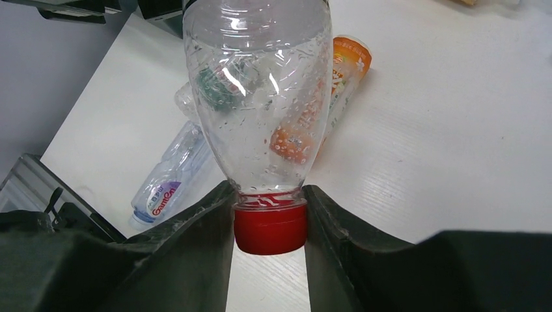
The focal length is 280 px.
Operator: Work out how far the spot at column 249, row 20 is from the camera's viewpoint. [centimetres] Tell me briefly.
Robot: The spot at column 249, row 20 has a depth from the camera of 11.1 cm.
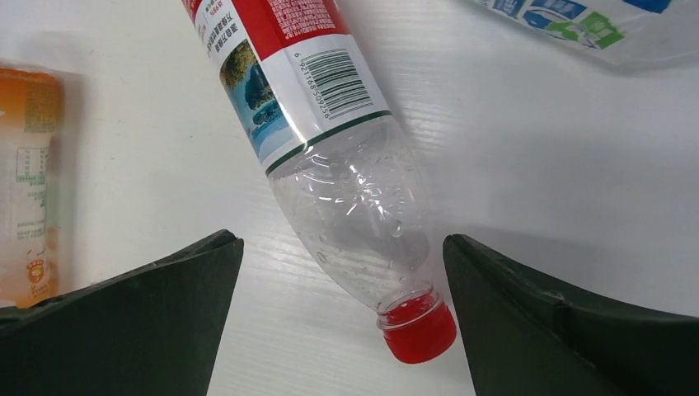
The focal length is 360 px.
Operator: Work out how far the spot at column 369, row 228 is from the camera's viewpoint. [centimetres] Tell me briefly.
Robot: The spot at column 369, row 228 has a depth from the camera of 14.6 cm.
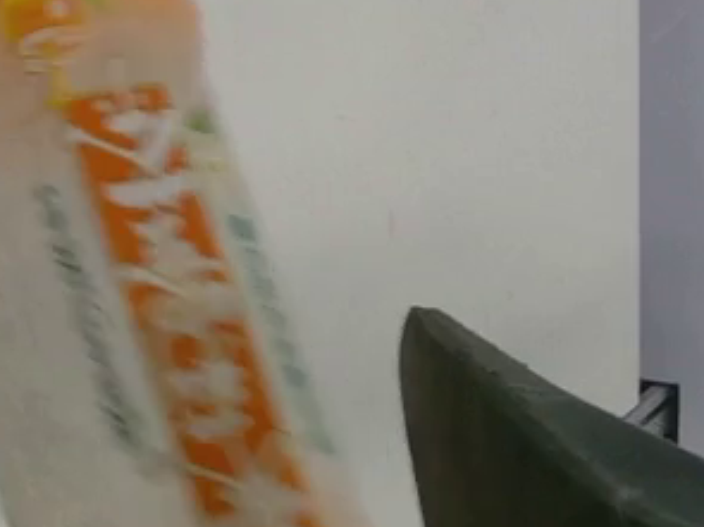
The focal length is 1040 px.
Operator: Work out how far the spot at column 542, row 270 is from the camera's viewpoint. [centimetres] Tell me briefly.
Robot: The spot at column 542, row 270 has a depth from the camera of 67.1 cm.
